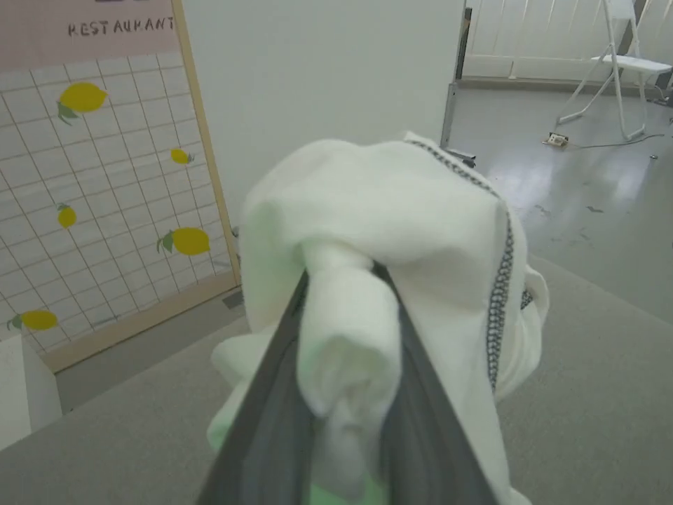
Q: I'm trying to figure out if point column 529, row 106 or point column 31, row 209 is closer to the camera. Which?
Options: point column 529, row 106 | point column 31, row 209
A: point column 31, row 209
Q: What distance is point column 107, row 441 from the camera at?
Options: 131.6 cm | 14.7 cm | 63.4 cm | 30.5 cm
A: 30.5 cm
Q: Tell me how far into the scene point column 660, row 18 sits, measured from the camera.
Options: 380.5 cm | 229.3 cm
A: 229.3 cm
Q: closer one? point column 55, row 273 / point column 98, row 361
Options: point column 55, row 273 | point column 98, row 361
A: point column 55, row 273
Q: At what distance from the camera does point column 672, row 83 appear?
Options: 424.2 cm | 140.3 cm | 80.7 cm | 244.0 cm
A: 244.0 cm
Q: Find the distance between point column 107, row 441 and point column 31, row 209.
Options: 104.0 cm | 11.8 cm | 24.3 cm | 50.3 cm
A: 50.3 cm
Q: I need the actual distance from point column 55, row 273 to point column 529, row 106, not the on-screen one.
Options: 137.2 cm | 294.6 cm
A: 294.6 cm
